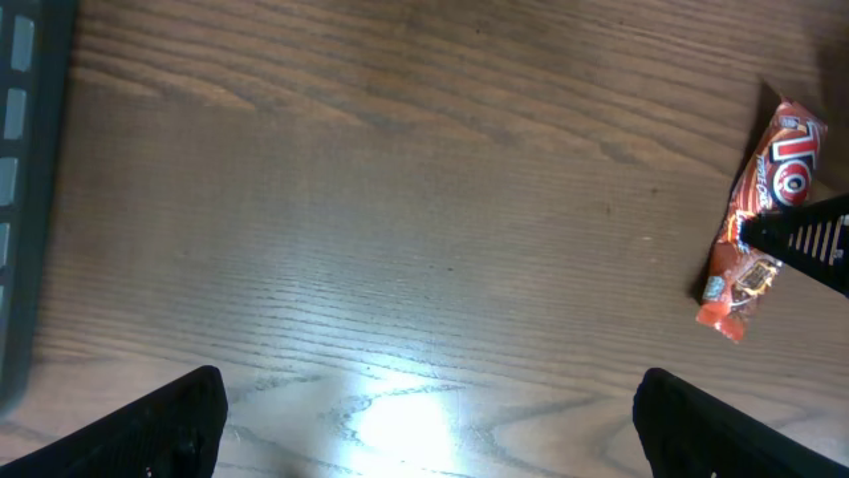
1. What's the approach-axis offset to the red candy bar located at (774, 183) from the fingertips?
22.8 cm
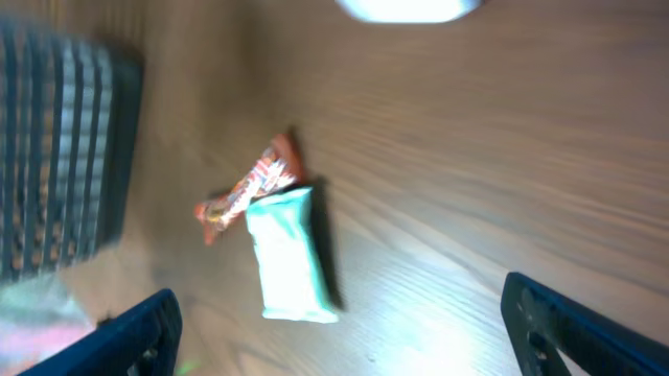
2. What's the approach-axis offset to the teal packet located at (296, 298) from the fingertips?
17.6 cm
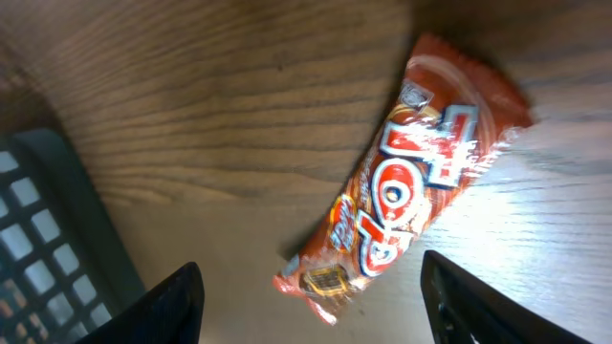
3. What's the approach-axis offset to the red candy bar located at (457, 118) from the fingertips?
4.0 cm
